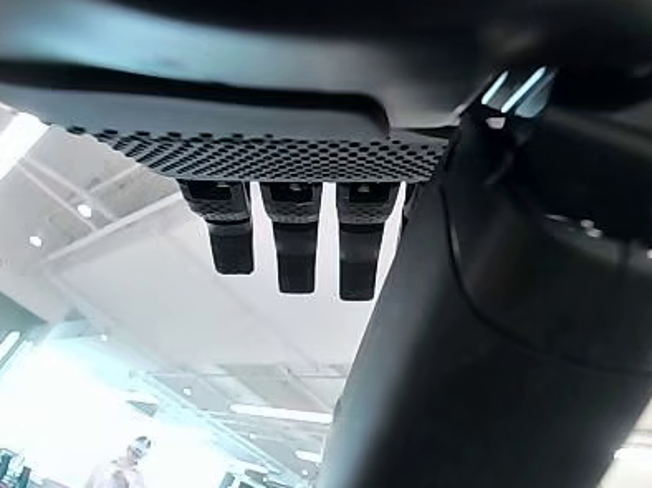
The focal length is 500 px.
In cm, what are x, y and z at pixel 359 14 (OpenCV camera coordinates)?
(0.3, -2.3, 5.2)

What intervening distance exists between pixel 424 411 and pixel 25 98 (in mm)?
66

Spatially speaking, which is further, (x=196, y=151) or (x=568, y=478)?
(x=196, y=151)

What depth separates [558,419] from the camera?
0.065 m

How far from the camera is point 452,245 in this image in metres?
0.066

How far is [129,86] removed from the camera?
0.064 metres

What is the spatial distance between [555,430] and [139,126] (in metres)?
0.072

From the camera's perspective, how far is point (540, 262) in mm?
61

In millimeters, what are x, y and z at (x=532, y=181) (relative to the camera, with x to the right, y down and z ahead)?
(25, -8, 61)

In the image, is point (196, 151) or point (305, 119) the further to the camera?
point (196, 151)

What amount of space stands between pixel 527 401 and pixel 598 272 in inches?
0.78

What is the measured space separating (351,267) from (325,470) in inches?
4.14

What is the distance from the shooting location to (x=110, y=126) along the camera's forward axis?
75 mm

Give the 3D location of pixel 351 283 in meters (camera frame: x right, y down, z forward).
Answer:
(0.010, 0.015, 0.191)

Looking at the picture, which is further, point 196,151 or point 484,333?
point 196,151

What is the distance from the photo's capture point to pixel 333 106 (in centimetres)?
6.3

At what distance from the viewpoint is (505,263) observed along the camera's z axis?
0.207ft

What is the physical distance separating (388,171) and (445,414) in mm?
46

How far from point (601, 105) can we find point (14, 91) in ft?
0.224

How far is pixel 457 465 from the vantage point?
0.230ft

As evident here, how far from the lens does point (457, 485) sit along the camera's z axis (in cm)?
7.1
